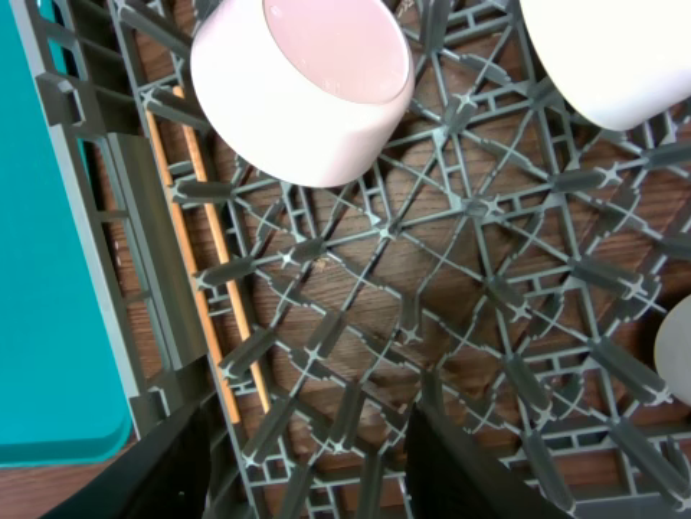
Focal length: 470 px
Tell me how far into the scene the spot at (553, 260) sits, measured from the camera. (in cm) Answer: 30.8 cm
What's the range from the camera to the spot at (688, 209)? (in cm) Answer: 29.6 cm
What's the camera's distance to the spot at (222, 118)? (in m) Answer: 0.219 m
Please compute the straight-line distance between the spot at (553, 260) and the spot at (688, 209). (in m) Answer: 0.081 m
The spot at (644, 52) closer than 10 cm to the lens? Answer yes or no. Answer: no
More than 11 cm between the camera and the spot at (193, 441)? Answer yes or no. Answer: no
